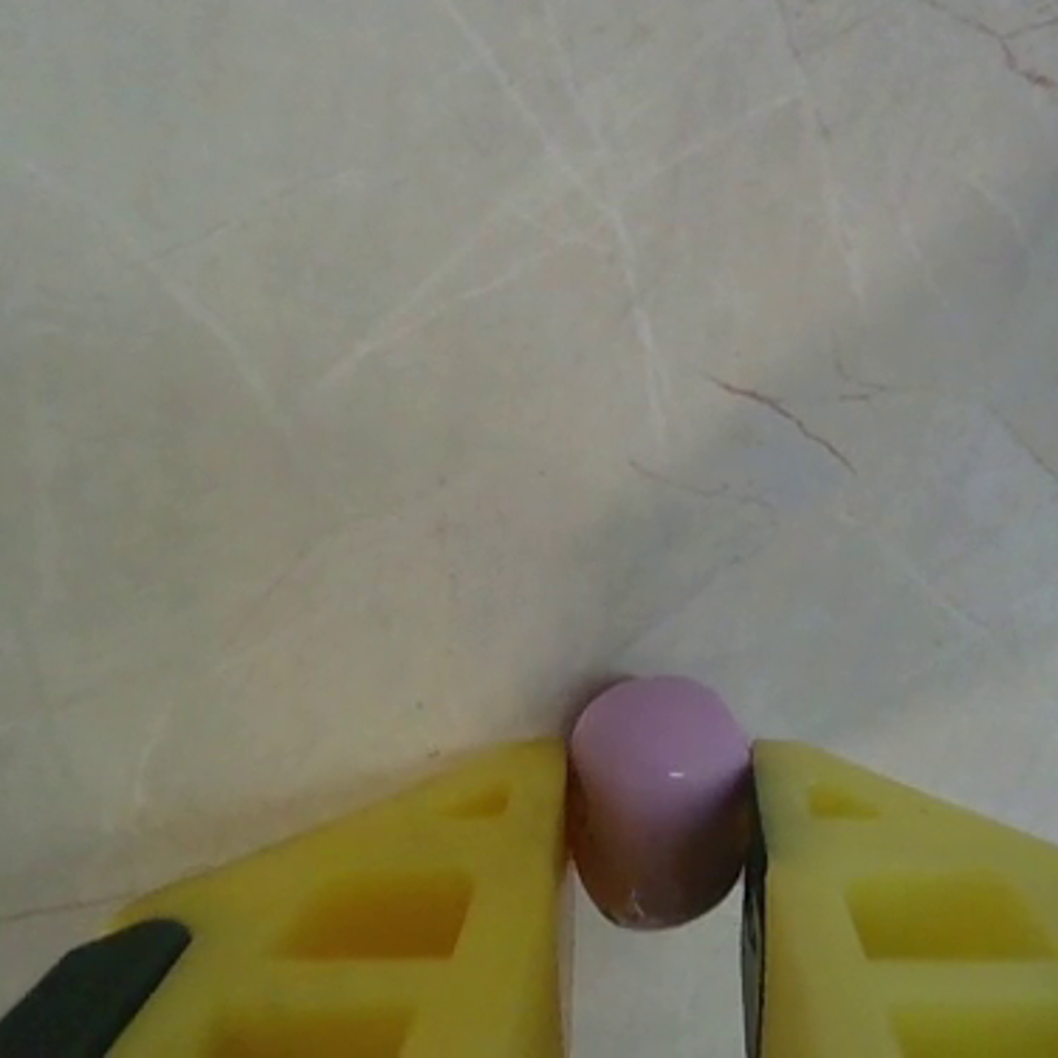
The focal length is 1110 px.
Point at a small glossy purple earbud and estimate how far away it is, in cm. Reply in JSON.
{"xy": [658, 780], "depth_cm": 8.2}
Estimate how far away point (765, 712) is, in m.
0.10
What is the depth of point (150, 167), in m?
0.06
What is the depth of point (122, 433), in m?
0.07
